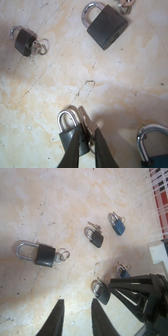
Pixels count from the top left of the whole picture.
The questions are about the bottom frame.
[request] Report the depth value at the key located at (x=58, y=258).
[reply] I'd say 17.4 cm.
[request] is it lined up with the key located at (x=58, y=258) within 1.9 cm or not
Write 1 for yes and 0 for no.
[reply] 0
